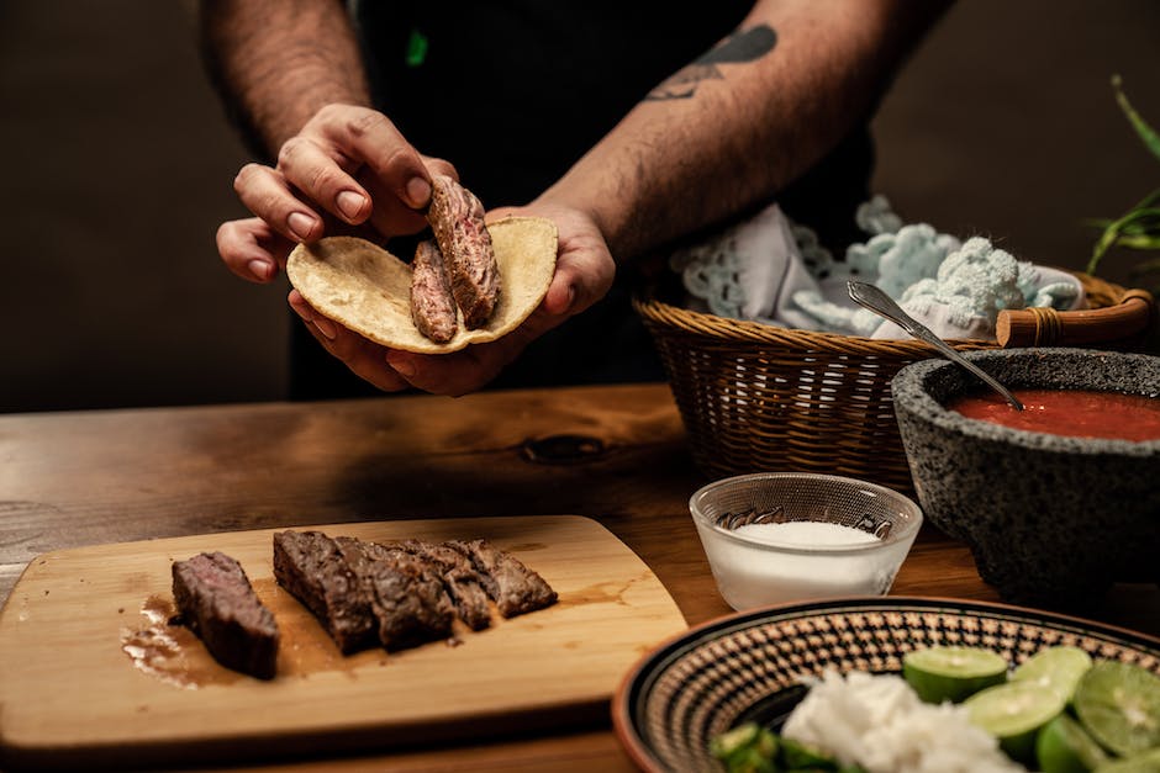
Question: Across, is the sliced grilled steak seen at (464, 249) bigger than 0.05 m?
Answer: nope

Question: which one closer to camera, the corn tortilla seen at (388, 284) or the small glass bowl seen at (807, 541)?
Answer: small glass bowl

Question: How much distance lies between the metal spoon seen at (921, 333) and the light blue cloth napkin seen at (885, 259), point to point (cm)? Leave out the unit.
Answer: 12.5

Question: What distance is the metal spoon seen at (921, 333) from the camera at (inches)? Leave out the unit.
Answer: 32.1

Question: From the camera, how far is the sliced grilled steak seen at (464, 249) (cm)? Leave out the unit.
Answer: 87.0

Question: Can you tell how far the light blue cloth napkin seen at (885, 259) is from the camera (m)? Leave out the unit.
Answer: 0.933

